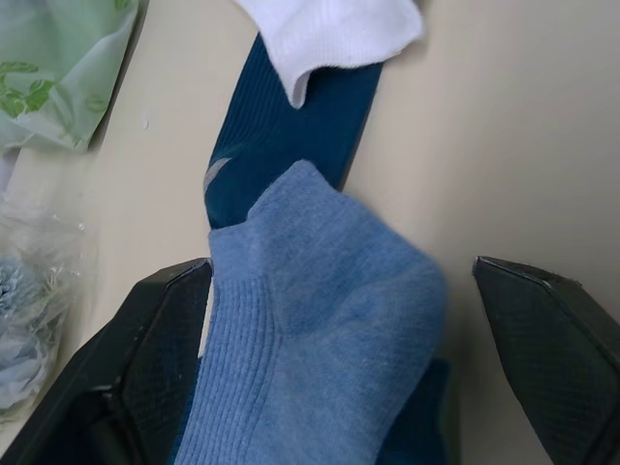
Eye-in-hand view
Point (393, 409) is how far from the camera?
Its depth is about 8.5 centimeters.
ok so point (81, 193) and point (442, 137), which one is further away from the camera in this shot
Point (81, 193) is more distant.
How far is point (393, 409) located from point (349, 60)?
11.3 centimeters
